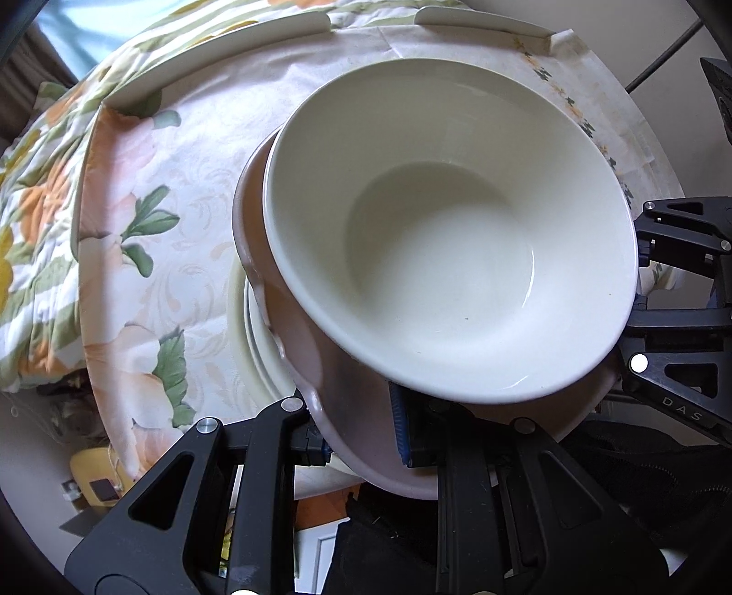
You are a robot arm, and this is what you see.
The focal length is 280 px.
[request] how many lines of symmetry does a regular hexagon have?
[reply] A regular hexagon has six lines of symmetry.
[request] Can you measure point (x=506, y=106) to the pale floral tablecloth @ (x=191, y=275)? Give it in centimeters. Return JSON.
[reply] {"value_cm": 19.9}
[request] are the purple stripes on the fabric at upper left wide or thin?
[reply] they're green, not purple, and fairly wide
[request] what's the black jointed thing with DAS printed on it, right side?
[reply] part of a gripper
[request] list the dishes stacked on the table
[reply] white bowl, pink wavy-edged dish, pale dishes underneath
